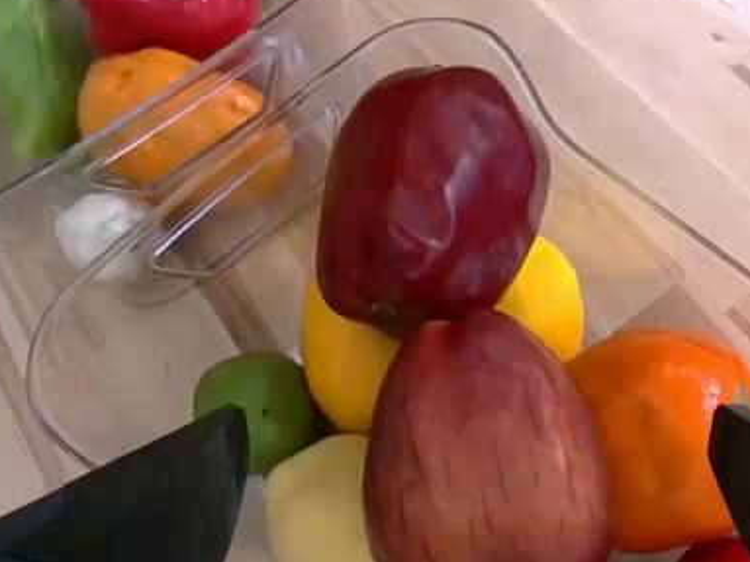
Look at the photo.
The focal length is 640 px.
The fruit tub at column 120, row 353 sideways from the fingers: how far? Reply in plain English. The side offset from the fingertips to the fruit tub at column 120, row 353 works out to 152 millimetres left.
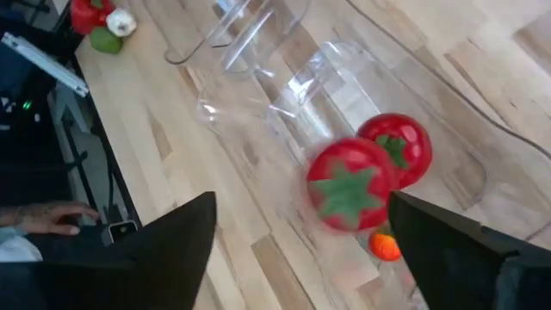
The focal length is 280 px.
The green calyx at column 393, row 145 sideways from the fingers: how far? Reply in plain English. The side offset from the fingertips to the green calyx at column 393, row 145 works out to 85 millimetres right.
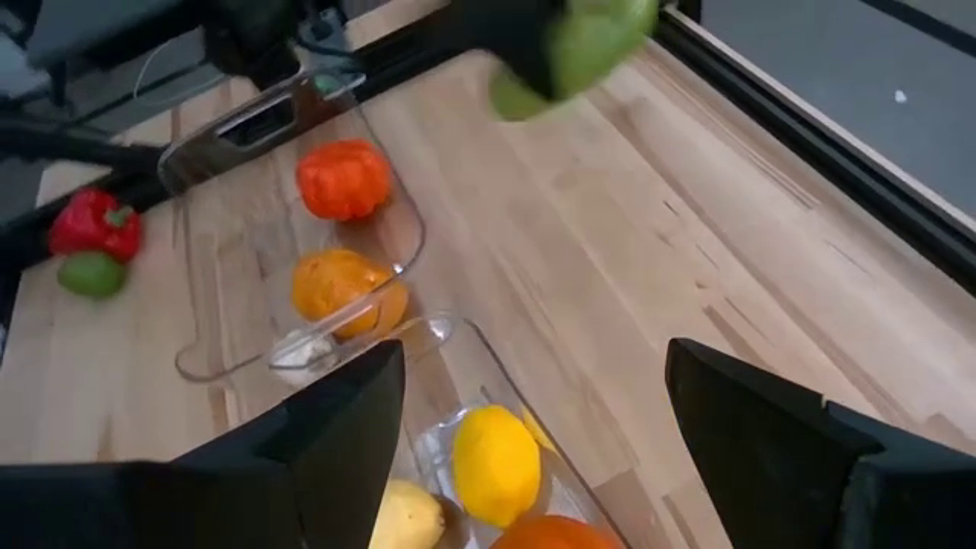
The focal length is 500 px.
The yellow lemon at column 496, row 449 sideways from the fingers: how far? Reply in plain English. The side offset from the fingertips to the yellow lemon at column 496, row 449 works out to 11 millimetres left.
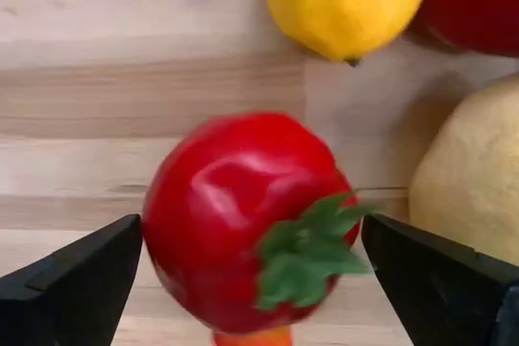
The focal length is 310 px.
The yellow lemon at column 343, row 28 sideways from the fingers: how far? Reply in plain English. The side offset from the fingertips to the yellow lemon at column 343, row 28 works out to 25 millimetres right.
